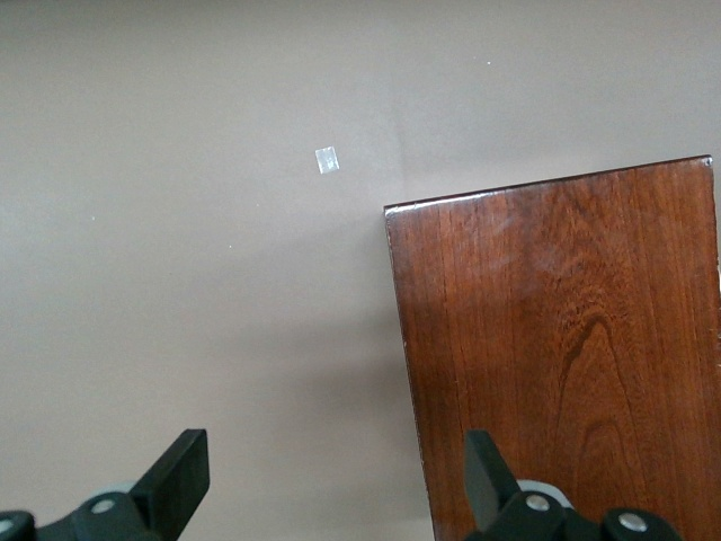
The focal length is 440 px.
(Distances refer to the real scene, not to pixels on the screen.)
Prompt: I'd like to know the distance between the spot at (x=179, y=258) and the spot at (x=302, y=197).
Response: 17.9 cm

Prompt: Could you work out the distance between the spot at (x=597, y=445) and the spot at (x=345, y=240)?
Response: 34.8 cm

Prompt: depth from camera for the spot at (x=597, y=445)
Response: 36.4 cm

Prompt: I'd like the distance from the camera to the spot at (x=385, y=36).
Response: 52.6 cm

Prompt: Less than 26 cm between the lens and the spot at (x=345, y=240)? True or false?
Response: False

